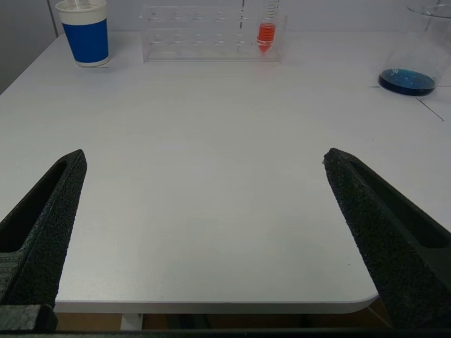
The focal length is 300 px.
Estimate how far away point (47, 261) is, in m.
0.084
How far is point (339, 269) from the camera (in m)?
0.225
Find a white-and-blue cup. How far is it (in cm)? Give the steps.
Pixel: (83, 14)
Opposite edges: (66, 34), (107, 31)
Size in the image = sqrt((107 - 66)^2 + (34 - 31)^2) = 41 px
True size ≈ 6.5 cm
Distance from the camera = focal length * true size / size in the image = 300 * 6.5 / 41 = 47.6 cm
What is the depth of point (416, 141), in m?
0.346
